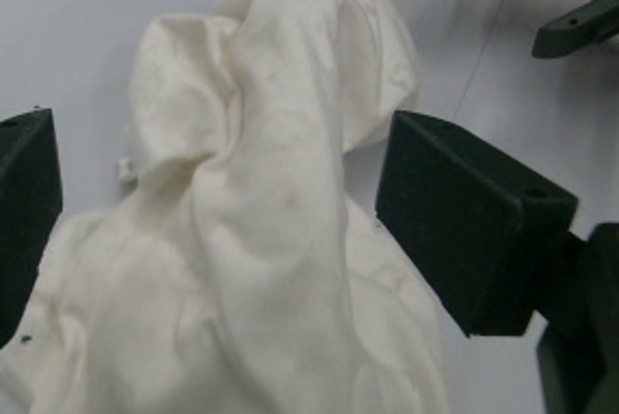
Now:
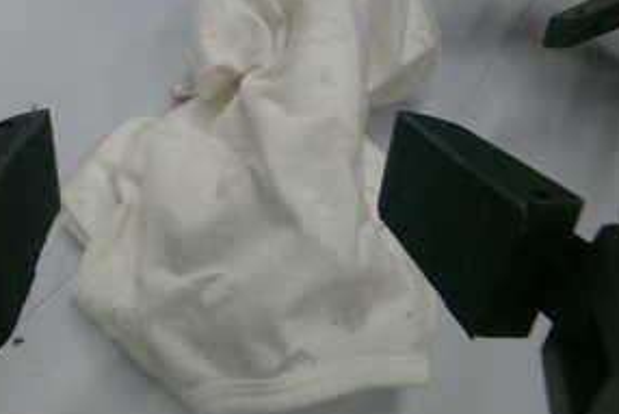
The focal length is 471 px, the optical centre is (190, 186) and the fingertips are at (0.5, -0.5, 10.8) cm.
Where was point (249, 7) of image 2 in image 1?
[194, 72]
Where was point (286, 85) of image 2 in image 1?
[246, 185]
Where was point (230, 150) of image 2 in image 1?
[187, 271]
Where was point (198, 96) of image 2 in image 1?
[144, 188]
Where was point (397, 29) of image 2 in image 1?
[371, 77]
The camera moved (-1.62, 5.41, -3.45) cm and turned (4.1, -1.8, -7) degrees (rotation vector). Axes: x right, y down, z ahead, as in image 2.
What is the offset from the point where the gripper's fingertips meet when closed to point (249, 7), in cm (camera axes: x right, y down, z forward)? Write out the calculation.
In image 1: (194, 72)
Lens distortion: small
Corrected for the turn = (194, 72) rotated by (-4.1, 1.8, 7) degrees = (220, 109)
Parallax in y = 109 - 7 = 102 px
Pixels from centre = 109 - 186 = -77 px
Depth = (focal length * move down - pixels from centre * move ahead) / parallax = (471 * 5.41 - (-77) * (-3.45)) / 102 = (2548.11 - 265.65) / 102 = 2282.46 / 102 = 22.4 cm
Right of the camera = (x - centre x) * depth / focal length = (249 - 190) * 22.4 / 471 = 2.8 cm
Down from the camera = (y - centre y) * depth / focal length = (7 - 186) * 22.4 / 471 = -8.5 cm
Offset = (right, down, depth) - fingertips = (2.8, -8.5, 22.4) - (0.5, -0.5, 10.8) = (2.3, -8.0, 11.6) cm
Between the fingers? no
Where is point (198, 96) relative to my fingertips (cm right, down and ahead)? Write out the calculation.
In image 1: (144, 188)
Lens distortion: small
Corrected for the turn = (144, 188) rotated by (-4.1, 1.8, 7) degrees = (157, 217)
Parallax in y = 217 - 96 = 121 px
Pixels from centre = 217 - 186 = 31 px
Depth = (focal length * move down - pixels from centre * move ahead) / parallax = (471 * 5.41 - 31 * (-3.45)) / 121 = (2548.11 - (-106.95)) / 121 = 2655.06 / 121 = 21.9 cm
Right of the camera = (x - centre x) * depth / focal length = (198 - 190) * 21.9 / 471 = 0.4 cm
Down from the camera = (y - centre y) * depth / focal length = (96 - 186) * 21.9 / 471 = -4.2 cm
Offset = (right, down, depth) - fingertips = (0.4, -4.2, 21.9) - (0.5, -0.5, 10.8) = (-0.1, -3.7, 11.1) cm
Between the fingers? no
